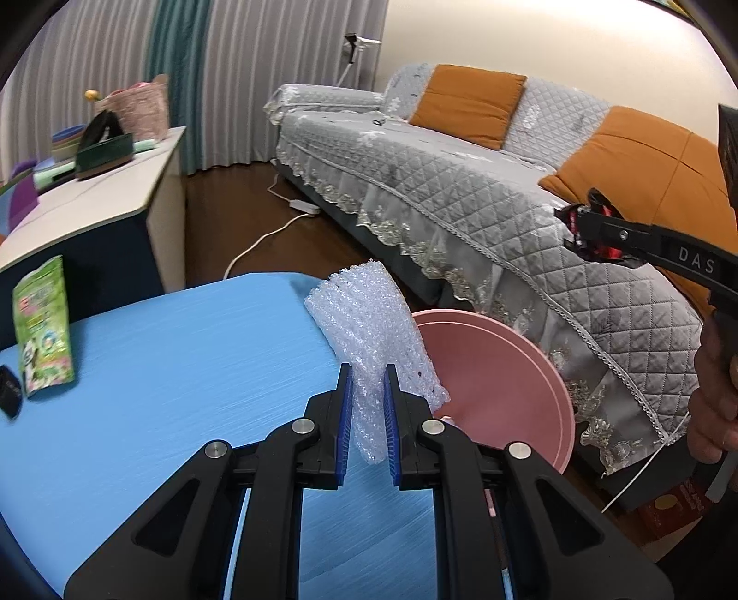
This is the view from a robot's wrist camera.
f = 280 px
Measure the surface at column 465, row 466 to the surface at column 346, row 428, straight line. Around 3.9 centimetres.
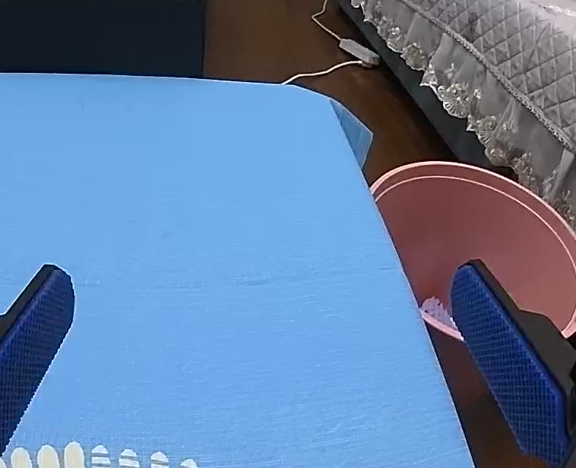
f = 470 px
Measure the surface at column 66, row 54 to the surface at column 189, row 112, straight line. Around 16.5 centimetres.
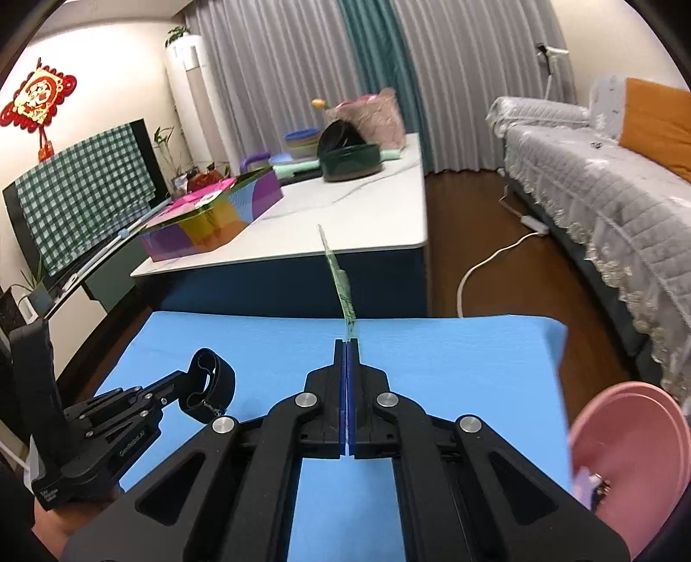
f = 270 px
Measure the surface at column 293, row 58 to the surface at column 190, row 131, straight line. Around 100.1 centimetres.
